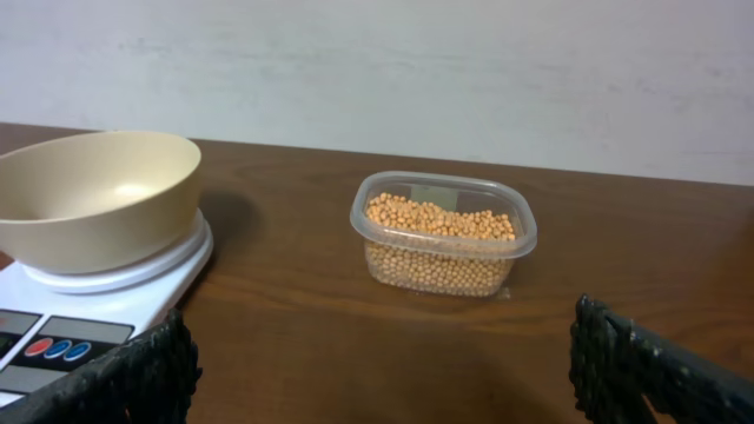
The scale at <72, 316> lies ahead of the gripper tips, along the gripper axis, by 0.148 m.
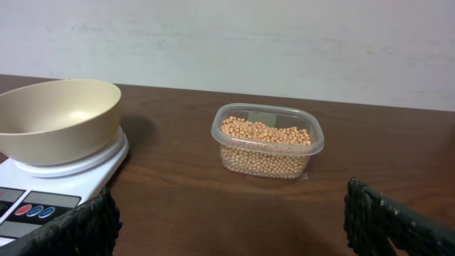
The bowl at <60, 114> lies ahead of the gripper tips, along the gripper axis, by 0.273 m.
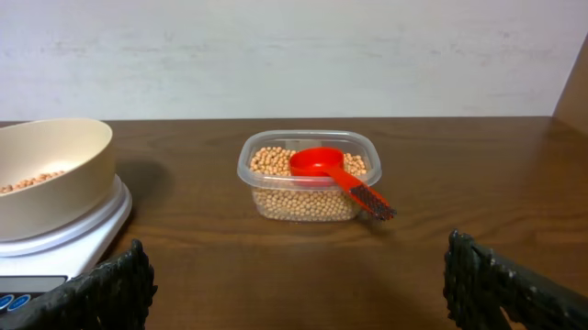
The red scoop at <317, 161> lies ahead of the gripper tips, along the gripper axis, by 0.252 m.
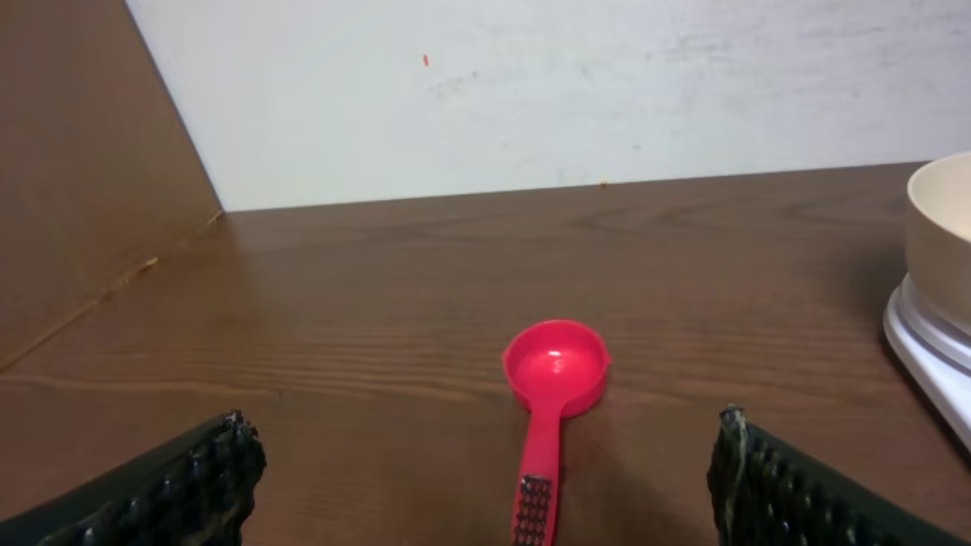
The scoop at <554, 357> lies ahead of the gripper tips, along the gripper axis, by 0.203 m.
